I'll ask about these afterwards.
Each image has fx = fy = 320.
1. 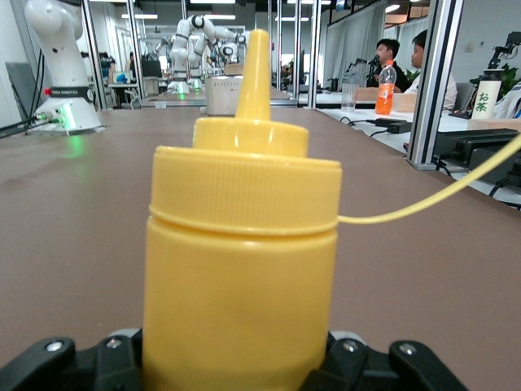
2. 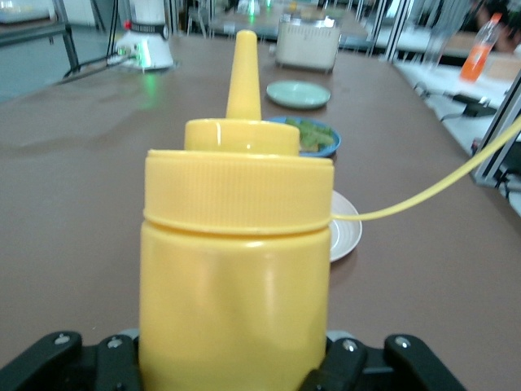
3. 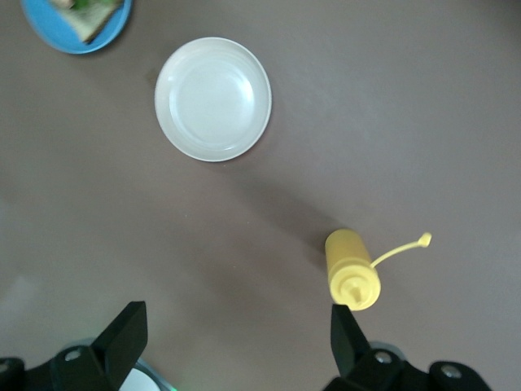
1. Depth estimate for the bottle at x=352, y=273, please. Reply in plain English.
Estimated at 390 mm.
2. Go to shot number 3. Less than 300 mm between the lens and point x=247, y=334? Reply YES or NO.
NO.
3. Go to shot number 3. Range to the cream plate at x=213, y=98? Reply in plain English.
I'd estimate 539 mm.
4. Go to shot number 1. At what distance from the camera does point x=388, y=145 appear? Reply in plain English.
Somewhere near 894 mm.
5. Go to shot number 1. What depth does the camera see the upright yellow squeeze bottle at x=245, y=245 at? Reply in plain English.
81 mm, roughly.
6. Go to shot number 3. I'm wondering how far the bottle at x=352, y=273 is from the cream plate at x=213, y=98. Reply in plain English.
Approximately 359 mm.
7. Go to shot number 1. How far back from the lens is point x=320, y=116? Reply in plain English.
I'd say 1455 mm.
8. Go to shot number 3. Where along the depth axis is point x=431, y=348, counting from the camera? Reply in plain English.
About 558 mm from the camera.
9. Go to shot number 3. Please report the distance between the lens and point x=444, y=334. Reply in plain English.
Around 550 mm.
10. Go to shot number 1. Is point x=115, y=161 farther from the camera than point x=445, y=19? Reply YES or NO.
YES.
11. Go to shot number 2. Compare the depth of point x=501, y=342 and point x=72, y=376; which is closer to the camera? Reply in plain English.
Point x=72, y=376 is the nearer one.
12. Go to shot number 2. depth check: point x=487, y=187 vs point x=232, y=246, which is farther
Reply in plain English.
Point x=487, y=187 lies farther out.
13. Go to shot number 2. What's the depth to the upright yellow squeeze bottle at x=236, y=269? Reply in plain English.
Around 76 mm.
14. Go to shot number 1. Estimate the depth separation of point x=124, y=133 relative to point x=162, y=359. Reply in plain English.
965 mm more distance.
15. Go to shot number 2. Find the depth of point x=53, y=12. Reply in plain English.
The depth is 1761 mm.
